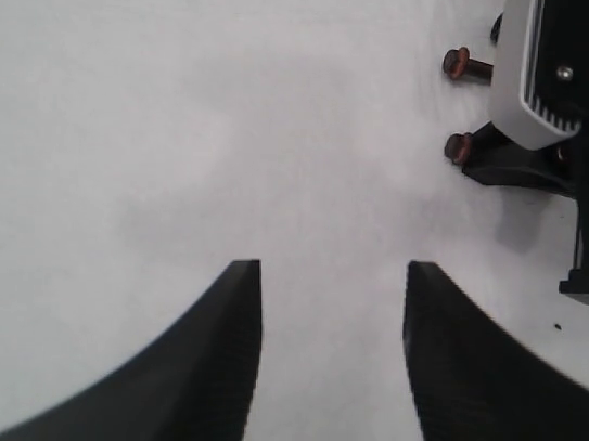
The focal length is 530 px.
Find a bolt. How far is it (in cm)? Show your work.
Location: (458, 145)
Opposite edges: (457, 133), (457, 165)
Size in the image = 165 - 133 = 32 px
Actual size ≈ 2.0 cm
Depth = focal length · actual size / size in the image = 530 · 2.0 / 32 = 33.1 cm
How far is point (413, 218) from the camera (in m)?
0.324
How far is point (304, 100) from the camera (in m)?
0.341
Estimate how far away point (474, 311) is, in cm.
9.3
